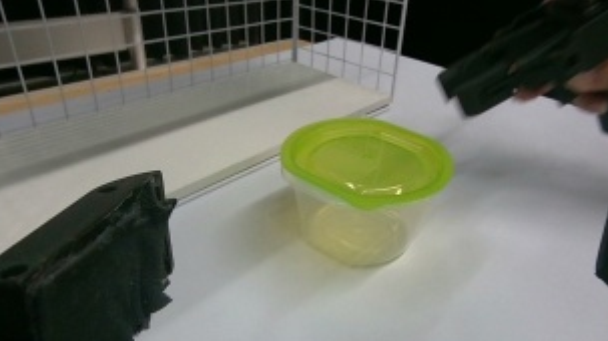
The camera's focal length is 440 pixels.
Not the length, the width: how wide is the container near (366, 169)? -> 92 millimeters.
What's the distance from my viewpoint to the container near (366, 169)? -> 293 millimeters.
